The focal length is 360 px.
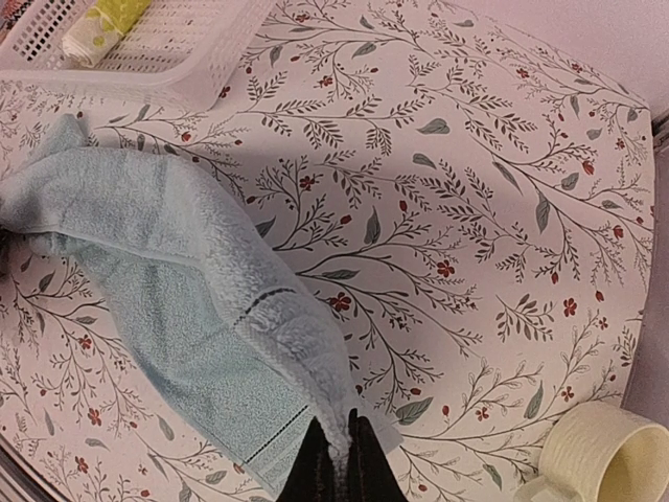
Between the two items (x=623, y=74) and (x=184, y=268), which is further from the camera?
(x=623, y=74)

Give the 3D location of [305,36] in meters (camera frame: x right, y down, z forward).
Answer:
(-0.034, -0.235, 0.345)

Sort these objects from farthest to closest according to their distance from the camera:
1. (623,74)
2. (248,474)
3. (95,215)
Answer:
(623,74) → (95,215) → (248,474)

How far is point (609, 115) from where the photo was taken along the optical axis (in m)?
0.317

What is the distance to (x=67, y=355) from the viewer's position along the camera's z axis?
0.276 metres

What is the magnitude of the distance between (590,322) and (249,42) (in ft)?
1.453

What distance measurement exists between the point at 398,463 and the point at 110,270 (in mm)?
305

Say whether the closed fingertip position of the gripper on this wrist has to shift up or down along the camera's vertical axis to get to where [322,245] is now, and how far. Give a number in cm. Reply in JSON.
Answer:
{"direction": "up", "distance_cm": 5.5}

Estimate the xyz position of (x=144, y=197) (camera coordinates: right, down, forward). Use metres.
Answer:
(-0.169, -0.046, 0.282)

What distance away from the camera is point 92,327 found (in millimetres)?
281

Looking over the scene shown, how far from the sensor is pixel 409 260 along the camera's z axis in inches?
11.31

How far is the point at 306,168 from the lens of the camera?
1.011ft

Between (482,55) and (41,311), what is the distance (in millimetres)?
556

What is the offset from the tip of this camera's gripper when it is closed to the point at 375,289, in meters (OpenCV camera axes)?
(0.030, -0.020, 0.190)

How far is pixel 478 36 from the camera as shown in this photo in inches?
13.47

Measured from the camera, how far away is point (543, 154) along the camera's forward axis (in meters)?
0.306

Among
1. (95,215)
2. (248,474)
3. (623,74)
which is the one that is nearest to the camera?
(248,474)

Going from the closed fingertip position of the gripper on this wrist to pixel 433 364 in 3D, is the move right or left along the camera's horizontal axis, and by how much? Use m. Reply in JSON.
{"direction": "right", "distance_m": 0.076}

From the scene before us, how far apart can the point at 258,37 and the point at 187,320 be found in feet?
1.014

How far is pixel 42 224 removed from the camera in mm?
280

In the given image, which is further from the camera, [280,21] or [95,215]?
[280,21]

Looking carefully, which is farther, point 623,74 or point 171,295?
point 623,74

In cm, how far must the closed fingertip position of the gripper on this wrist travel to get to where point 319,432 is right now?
1.5

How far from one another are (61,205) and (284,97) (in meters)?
0.251

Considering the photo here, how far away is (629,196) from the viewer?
0.295 metres

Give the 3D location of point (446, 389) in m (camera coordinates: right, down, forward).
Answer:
(0.089, 0.113, 0.263)

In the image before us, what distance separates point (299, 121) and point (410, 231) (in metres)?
0.145
